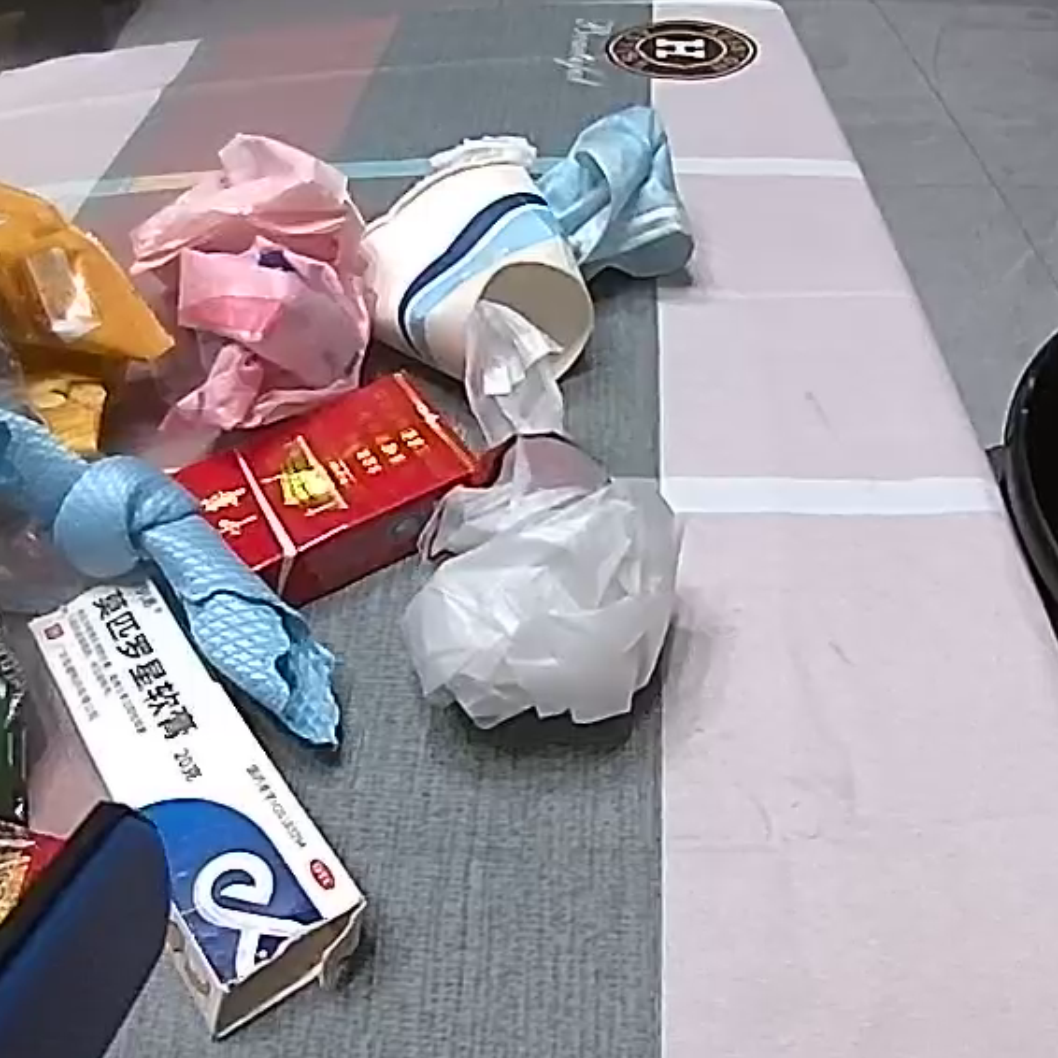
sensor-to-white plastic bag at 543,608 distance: 26.7 centimeters
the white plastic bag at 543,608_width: 5.9 centimeters
